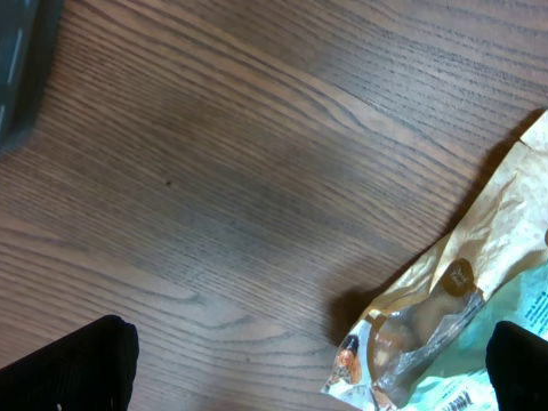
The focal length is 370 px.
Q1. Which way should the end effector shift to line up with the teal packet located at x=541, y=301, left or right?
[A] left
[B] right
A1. B

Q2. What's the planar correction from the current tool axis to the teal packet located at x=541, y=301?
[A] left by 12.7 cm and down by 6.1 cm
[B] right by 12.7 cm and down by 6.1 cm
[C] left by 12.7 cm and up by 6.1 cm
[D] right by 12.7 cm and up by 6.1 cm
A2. B

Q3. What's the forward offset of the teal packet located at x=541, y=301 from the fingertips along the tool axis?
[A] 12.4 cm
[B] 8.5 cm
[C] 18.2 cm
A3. B

